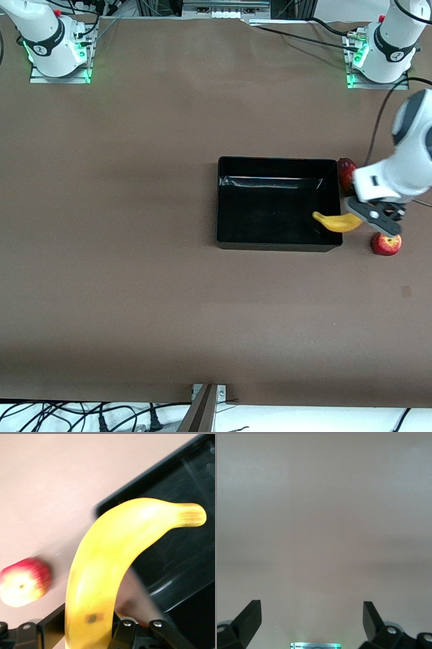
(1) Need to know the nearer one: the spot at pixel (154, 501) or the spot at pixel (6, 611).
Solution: The spot at pixel (154, 501).
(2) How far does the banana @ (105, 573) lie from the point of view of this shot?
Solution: Its depth is about 10.3 centimetres.
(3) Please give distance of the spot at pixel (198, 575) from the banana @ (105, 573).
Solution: My estimate is 28.0 centimetres.
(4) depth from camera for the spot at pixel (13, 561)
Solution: The depth is 28.6 centimetres.
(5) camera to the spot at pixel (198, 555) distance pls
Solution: The camera is 32.0 centimetres from the spot at pixel (198, 555).
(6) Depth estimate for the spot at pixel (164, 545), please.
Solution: Looks like 31.0 centimetres.
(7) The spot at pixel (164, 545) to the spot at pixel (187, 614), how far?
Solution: Roughly 12.1 centimetres in a straight line.
